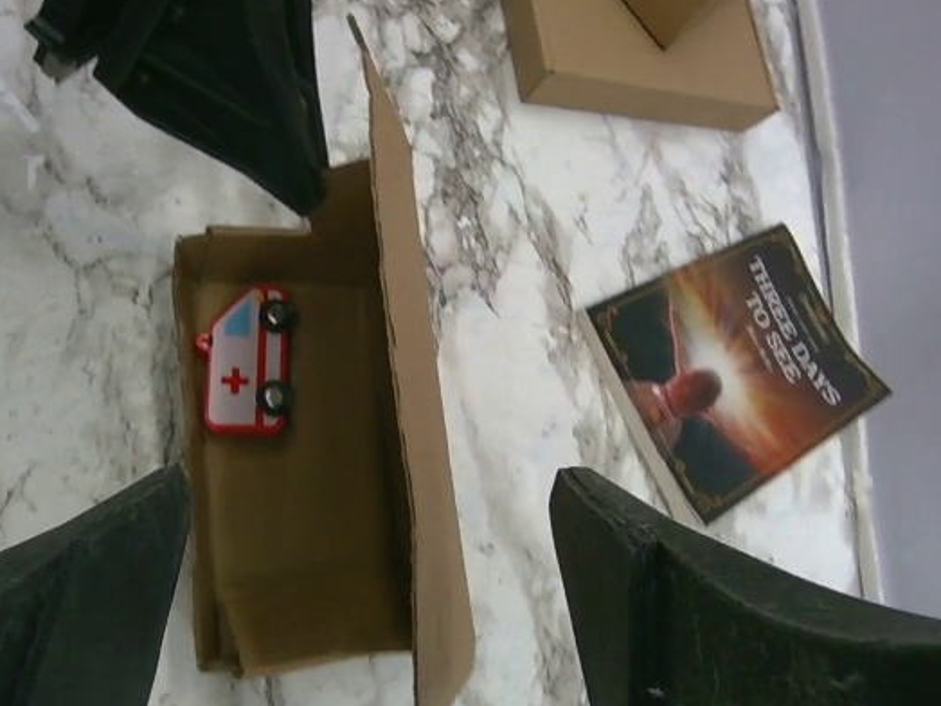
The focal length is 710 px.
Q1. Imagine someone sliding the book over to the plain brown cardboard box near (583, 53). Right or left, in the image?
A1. Left.

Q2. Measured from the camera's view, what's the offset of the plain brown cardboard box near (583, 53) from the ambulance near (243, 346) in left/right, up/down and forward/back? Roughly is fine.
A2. 19 centimeters right, 19 centimeters up and 11 centimeters forward.

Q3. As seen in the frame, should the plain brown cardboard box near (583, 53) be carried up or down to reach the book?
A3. Down.

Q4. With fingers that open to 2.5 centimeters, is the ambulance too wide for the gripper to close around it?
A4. Yes.

